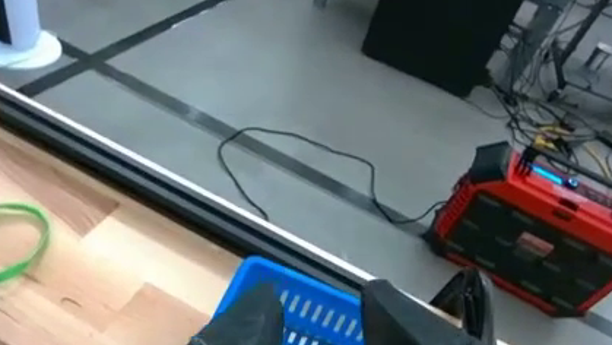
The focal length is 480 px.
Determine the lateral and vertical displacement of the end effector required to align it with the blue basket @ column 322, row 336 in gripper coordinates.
Right by 13 mm and down by 109 mm.
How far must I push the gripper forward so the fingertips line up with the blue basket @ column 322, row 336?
~145 mm.
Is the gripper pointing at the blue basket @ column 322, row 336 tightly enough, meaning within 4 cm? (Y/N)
N.
